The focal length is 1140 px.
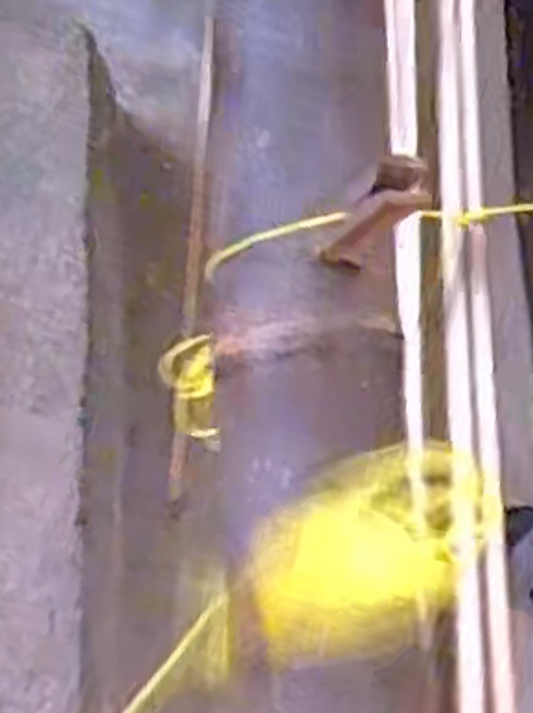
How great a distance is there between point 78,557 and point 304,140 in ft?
2.39

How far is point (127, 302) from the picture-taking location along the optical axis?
3.626 feet

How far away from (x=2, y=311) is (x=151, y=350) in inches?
5.59

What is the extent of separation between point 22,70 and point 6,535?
0.43m

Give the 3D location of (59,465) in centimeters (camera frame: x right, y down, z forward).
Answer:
(-18.6, 9.8, 104.3)

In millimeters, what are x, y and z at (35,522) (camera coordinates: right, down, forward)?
(-204, 147, 1026)

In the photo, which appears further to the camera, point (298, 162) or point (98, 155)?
point (98, 155)

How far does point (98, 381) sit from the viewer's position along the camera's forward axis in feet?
3.50

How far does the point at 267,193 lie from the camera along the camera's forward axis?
36.7 cm

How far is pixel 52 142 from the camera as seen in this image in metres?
1.09

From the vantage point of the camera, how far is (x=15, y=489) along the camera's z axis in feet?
3.37

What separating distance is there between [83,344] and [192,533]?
0.663 feet

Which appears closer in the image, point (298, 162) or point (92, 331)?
point (298, 162)

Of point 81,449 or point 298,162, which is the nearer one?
point 298,162

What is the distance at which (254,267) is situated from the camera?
1.191 feet

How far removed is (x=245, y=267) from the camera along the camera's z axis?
36.6 cm

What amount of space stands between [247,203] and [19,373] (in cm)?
71.8

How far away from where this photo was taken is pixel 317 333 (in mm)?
349

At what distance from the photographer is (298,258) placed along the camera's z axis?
0.35 metres

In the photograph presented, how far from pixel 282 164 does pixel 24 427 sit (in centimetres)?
71.9

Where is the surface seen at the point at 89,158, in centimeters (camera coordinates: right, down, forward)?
(-17.0, -19.0, 110.6)
